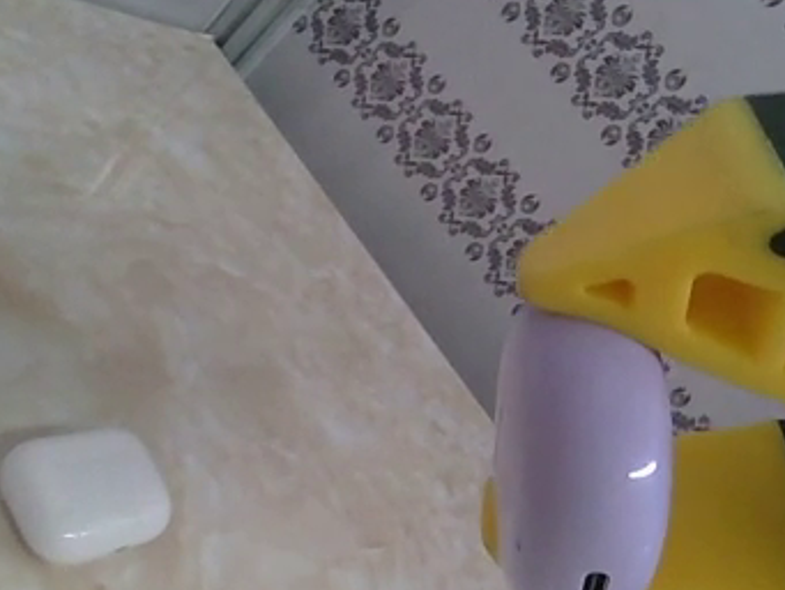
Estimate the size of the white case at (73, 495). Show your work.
True span ≈ 5.5 cm
Endpoints: (9, 518), (155, 467)
Span in pixels = √((155 − 9)² + (518 − 467)²) = 155 px
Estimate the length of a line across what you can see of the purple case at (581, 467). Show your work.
True span ≈ 2.3 cm
Endpoints: (494, 462), (673, 474)
Span in pixels = √((673 − 494)² + (474 − 462)²) = 179 px
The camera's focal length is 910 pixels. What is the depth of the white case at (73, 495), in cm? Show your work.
Distance = focal length × true span ÷ span in pixels = 910 × 5.5 ÷ 155 = 32.3 cm
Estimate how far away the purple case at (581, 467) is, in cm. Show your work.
Distance = focal length × true span ÷ span in pixels = 910 × 2.3 ÷ 179 = 11.7 cm
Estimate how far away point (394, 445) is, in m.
0.514
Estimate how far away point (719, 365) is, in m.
0.115
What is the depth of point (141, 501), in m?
0.316
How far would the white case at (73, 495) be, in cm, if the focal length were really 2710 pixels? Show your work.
Distance = focal length × true span ÷ span in pixels = 2710 × 5.5 ÷ 155 = 96.2 cm
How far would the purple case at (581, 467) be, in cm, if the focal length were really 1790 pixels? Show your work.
Distance = focal length × true span ÷ span in pixels = 1790 × 2.3 ÷ 179 = 23.0 cm
